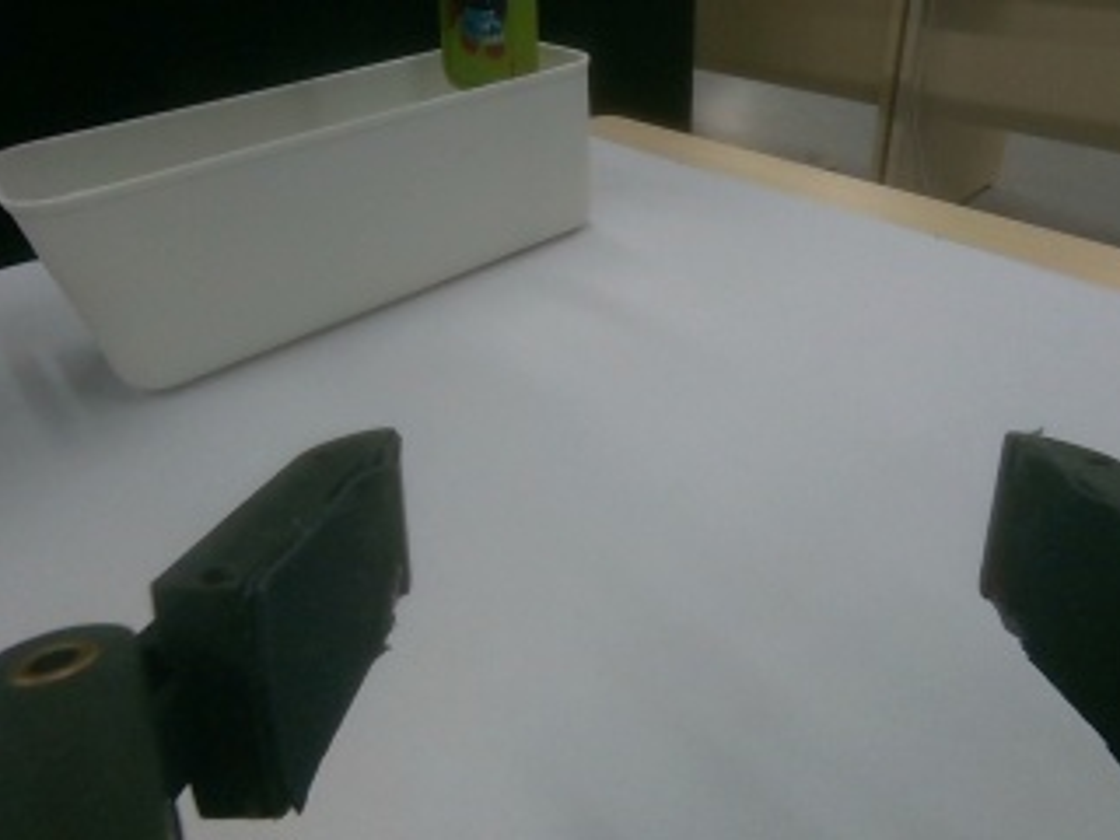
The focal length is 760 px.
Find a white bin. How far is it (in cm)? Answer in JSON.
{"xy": [243, 218], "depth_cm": 32.7}
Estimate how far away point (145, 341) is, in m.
0.325
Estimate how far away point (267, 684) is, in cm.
6.3
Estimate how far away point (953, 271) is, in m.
0.391
